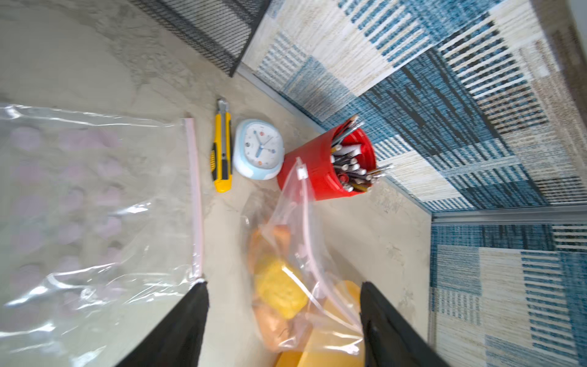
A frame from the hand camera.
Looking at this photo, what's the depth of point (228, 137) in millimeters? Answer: roughly 360mm
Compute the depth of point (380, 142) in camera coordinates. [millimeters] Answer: roughly 516mm
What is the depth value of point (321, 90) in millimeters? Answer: roughly 439mm
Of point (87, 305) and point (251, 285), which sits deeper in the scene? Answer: point (251, 285)
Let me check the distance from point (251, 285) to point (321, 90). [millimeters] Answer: roughly 385mm
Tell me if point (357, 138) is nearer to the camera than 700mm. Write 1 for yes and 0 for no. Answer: 1
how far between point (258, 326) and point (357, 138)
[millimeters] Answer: roughly 318mm
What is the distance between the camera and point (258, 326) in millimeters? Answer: roughly 317mm
